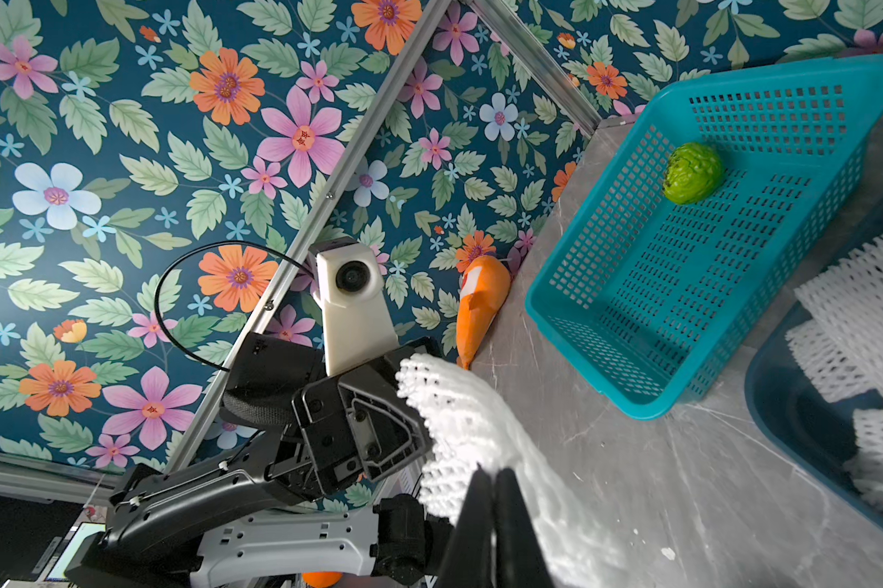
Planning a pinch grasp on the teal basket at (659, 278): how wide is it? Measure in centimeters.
Best guess: 25.2 centimeters.
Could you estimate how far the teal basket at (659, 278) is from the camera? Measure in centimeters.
I'd say 48.8 centimeters.
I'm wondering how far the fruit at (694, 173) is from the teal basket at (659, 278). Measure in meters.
The distance is about 0.132 meters.
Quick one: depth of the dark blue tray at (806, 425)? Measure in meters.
Maybe 0.302 meters.
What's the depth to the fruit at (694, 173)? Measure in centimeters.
Somewhere near 44.8 centimeters.
